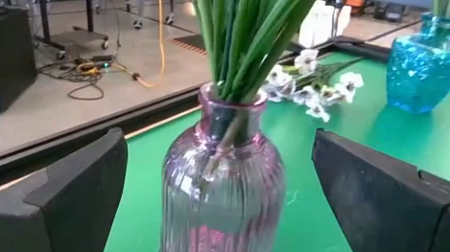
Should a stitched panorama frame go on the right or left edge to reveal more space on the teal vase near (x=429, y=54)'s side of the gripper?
Right.
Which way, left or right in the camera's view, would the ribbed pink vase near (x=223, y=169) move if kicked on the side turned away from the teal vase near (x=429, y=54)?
Right.
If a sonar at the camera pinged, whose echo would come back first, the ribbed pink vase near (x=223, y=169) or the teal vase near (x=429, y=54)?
The ribbed pink vase.
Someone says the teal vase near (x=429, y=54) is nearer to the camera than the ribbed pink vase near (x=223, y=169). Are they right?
No.
